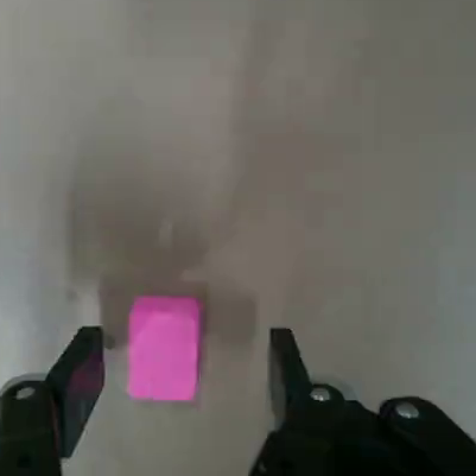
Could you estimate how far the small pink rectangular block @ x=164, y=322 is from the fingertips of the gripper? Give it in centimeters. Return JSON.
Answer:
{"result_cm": 1.4}
